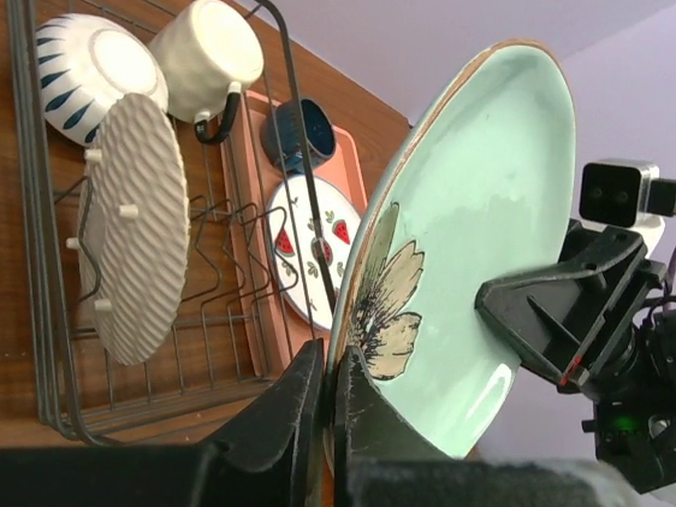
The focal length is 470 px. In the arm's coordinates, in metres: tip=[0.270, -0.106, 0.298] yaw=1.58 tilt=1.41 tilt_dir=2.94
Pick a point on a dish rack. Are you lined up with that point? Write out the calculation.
Dish rack: pixel (99, 401)
Going straight down, the gripper lands at: (1, 427)
Error right in the picture ≈ 0.058 m
Error up in the picture ≈ 0.025 m
Picture right, in the arm's axes = (cos(yaw), sin(yaw)) = (cos(1.58), sin(1.58)) = (-0.009, 1.000)
Picture up, in the arm's axes = (-sin(yaw), cos(yaw)) = (-1.000, -0.009)
Move = error right · picture right + error up · picture up = 0.058 · (-0.009, 1.000) + 0.025 · (-1.000, -0.009) = (-0.026, 0.058) m
Goal = tip + move = (0.270, -0.106) + (-0.026, 0.058) = (0.244, -0.048) m
Length of the move = √((-0.026)² + 0.058²) = 0.064 m
Lined up (within 0.02 m)? 0.064 ≥ 0.02, so no
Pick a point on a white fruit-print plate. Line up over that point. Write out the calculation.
White fruit-print plate: pixel (291, 228)
Going straight down, the gripper lands at: (1, 427)
Error right in the picture ≈ 0.221 m
Error up in the picture ≈ 0.249 m
Picture right, in the arm's axes = (cos(yaw), sin(yaw)) = (cos(1.58), sin(1.58)) = (-0.009, 1.000)
Picture up, in the arm's axes = (-sin(yaw), cos(yaw)) = (-1.000, -0.009)
Move = error right · picture right + error up · picture up = 0.221 · (-0.009, 1.000) + 0.249 · (-1.000, -0.009) = (-0.251, 0.219) m
Goal = tip + move = (0.270, -0.106) + (-0.251, 0.219) = (0.019, 0.113) m
Length of the move = √((-0.251)² + 0.219²) = 0.333 m
Lined up to begin with (within 0.02 m)? 0.333 ≥ 0.02, so no
